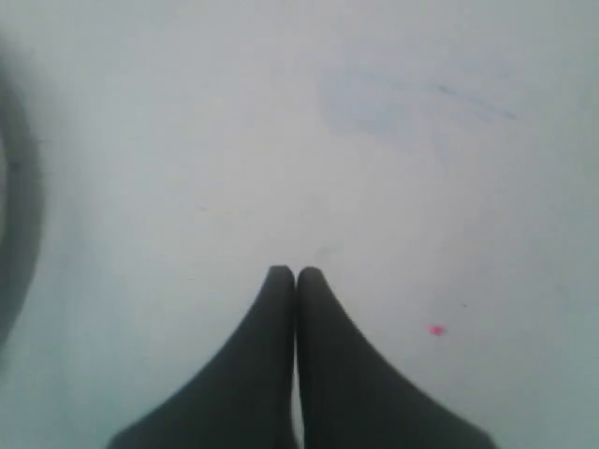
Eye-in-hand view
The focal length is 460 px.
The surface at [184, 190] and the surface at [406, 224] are 116 millimeters apart.
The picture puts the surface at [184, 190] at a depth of 240 millimeters.
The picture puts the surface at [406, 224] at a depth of 237 millimeters.
